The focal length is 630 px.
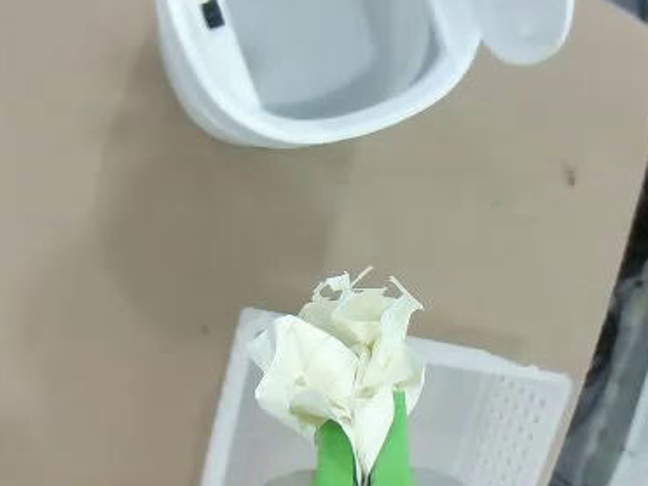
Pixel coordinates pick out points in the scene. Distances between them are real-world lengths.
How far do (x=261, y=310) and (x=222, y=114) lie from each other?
0.556 ft

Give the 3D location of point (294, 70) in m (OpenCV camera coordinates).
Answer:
(-0.019, -0.104, 0.375)

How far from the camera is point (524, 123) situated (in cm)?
42.4

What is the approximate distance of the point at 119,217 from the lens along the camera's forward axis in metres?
0.363

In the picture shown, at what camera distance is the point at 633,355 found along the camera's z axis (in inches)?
60.35

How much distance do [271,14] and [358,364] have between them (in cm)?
28.9

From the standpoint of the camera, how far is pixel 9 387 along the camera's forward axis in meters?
0.357

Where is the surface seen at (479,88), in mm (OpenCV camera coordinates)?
(104, -105, 411)

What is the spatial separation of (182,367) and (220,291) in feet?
0.178

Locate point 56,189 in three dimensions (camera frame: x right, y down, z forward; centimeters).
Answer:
(-15.7, -3.1, 35.1)

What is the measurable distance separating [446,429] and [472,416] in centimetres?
2.2

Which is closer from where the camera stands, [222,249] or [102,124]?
[102,124]

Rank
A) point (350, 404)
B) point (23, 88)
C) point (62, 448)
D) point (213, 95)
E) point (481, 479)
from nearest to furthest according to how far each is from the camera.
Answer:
point (350, 404) → point (213, 95) → point (23, 88) → point (62, 448) → point (481, 479)

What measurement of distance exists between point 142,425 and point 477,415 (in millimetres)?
235

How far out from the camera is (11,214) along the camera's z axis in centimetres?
34.5

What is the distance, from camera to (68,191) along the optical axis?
35.3 cm

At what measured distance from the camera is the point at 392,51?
1.169ft

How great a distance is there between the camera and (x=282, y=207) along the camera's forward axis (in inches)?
15.26

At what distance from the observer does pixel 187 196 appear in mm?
372

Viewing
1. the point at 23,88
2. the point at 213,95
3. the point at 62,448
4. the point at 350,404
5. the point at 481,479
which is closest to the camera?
the point at 350,404

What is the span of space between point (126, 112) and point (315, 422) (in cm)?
27.8

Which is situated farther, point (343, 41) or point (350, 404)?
point (343, 41)

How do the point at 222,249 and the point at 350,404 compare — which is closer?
the point at 350,404
